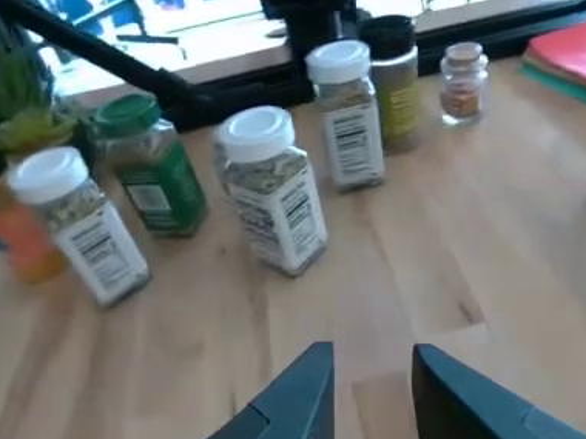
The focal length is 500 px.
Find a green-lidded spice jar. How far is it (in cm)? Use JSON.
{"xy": [145, 151], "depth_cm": 35.7}
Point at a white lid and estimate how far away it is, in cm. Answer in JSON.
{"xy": [338, 62], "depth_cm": 34.3}
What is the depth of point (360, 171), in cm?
39.6
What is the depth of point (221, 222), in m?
0.416
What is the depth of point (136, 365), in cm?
32.2
